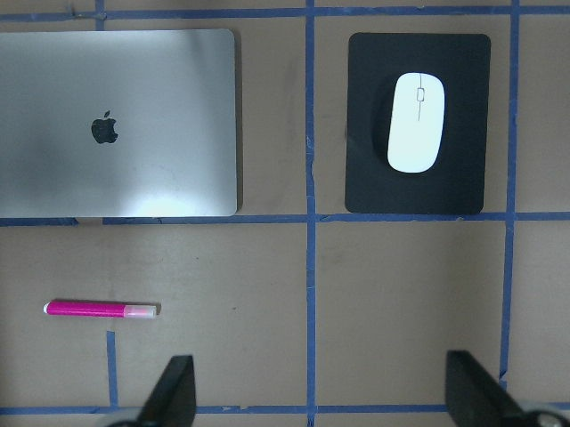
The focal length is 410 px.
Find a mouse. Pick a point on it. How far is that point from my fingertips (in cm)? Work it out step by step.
Where the fingertips would meet: pixel (317, 362), depth ≈ 16.0 cm
Mouse: pixel (416, 121), depth ≈ 46.6 cm
Forward = object depth − fingertip depth = 46.6 − 16.0 = 30.6 cm
Right of the fingertips ≈ 13.4 cm
Down from the fingertips ≈ -16.1 cm
Straight-line distance = √(forward² + right² + down²) = √(30.6² + 13.4² + (-16.1)²) = 37.1 cm
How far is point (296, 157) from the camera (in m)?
0.494
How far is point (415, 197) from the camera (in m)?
0.497
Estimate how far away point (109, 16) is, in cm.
47.9
